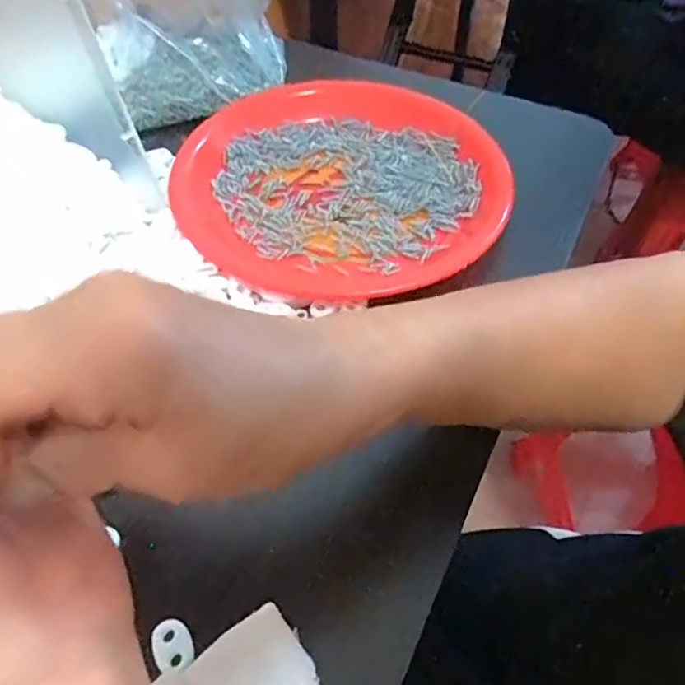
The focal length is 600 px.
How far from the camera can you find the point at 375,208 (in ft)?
1.377

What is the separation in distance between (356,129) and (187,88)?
0.140 meters

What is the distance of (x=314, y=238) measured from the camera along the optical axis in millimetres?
403

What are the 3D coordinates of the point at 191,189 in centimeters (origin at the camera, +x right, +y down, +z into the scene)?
(-10.4, -10.5, 41.1)

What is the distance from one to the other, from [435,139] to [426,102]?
34 millimetres

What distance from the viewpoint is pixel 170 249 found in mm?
374

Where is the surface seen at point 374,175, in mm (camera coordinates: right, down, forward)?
(23, -122, 437)

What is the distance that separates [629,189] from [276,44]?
46.51 inches

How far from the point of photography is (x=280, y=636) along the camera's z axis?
0.809 feet

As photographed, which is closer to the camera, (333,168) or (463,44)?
(333,168)

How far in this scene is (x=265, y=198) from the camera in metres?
0.427

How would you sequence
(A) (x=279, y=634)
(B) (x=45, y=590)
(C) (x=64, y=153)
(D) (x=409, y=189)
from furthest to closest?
(D) (x=409, y=189) > (C) (x=64, y=153) > (A) (x=279, y=634) > (B) (x=45, y=590)

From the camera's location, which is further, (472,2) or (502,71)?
(502,71)

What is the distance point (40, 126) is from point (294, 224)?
16.9 centimetres

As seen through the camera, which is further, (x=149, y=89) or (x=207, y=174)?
(x=149, y=89)

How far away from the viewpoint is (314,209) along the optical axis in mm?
417

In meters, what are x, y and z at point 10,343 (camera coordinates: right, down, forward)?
(-0.091, 0.000, 0.164)

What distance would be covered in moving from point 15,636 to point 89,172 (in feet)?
0.962

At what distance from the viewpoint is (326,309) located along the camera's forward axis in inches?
14.21

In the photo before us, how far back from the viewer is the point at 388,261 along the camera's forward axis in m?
0.391

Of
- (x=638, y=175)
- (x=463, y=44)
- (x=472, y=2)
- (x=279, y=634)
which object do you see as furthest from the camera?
(x=638, y=175)

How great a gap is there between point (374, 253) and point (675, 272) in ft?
0.577

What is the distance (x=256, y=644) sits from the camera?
0.787ft
